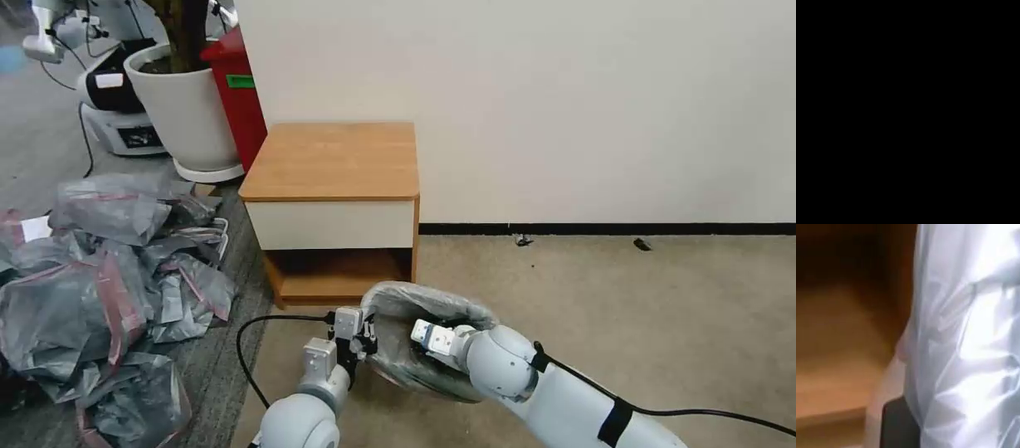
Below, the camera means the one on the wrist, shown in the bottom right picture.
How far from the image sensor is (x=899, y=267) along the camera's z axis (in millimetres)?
535

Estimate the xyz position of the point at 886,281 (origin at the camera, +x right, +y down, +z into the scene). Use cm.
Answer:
(-3.5, -6.4, 58.9)

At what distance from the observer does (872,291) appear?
57.0cm

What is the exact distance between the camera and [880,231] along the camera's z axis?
615 mm

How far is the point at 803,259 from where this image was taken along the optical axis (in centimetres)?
60.1

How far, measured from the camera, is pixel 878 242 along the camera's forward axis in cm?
63.2

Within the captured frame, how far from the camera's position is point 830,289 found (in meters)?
0.562

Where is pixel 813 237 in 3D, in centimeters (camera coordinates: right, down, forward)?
(-16.2, -12.5, 64.2)

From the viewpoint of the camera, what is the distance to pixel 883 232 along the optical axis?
602 mm

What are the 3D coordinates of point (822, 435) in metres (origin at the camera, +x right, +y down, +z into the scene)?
(-0.107, 0.094, 0.451)

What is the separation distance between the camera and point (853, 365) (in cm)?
47.0

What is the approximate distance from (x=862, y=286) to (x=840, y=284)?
3.5 cm

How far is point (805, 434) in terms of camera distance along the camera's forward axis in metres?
0.444
